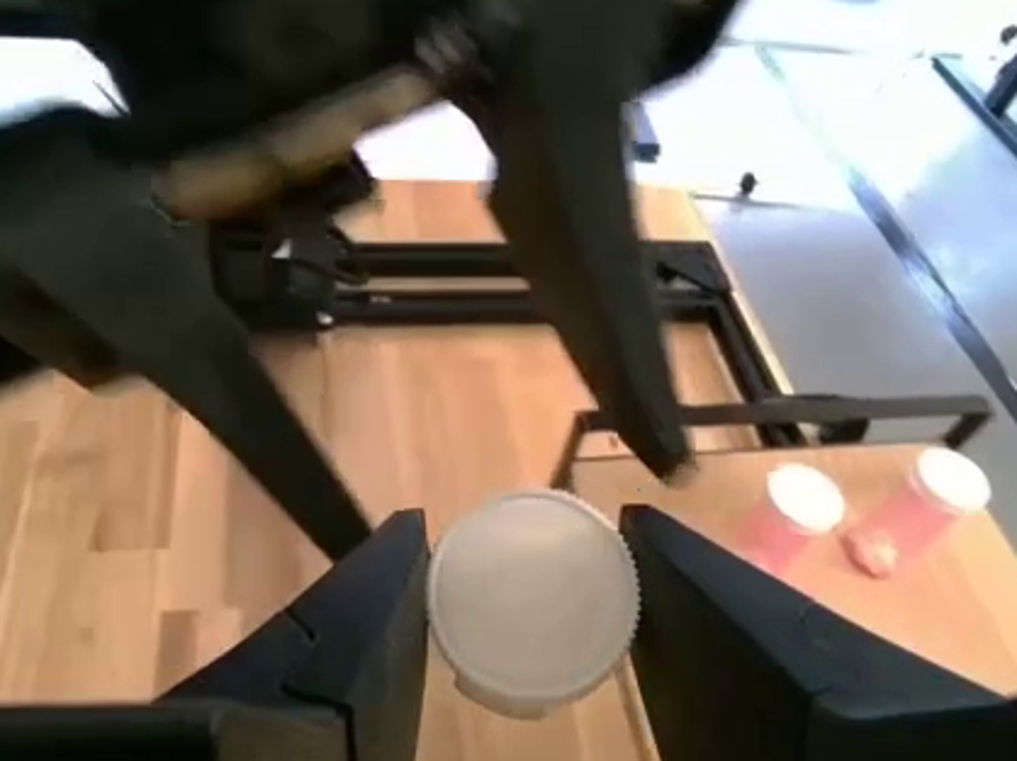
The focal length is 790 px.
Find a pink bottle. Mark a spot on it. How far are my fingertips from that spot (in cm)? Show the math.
Where the fingertips would meet: at (534, 538), depth ≈ 10.9 cm
Pink bottle: at (898, 533), depth ≈ 32.1 cm
Forward = object depth - fingertip depth = 32.1 - 10.9 = 21.2 cm
Right of the fingertips ≈ 17.0 cm
Down from the fingertips ≈ 3.4 cm
Straight-line distance = √(forward² + right² + down²) = √(21.2² + 17.0² + 3.4²) = 27.4 cm
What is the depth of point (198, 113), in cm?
11.6
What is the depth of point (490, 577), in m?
0.096
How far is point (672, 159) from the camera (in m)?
2.307
